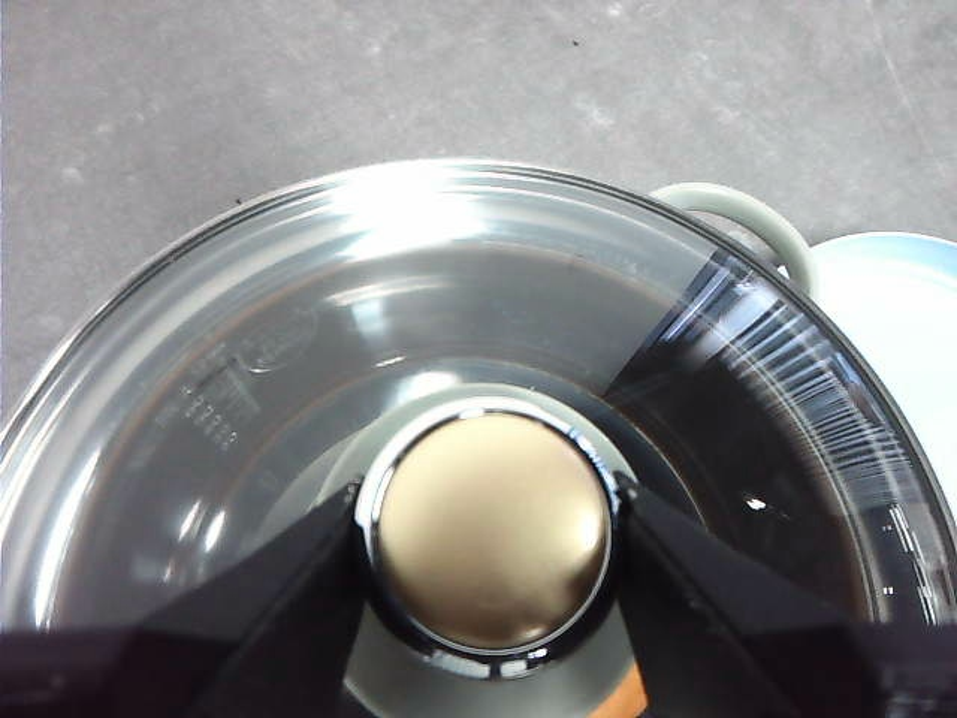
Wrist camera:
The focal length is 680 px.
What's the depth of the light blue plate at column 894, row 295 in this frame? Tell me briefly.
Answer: Looks like 35.9 cm.
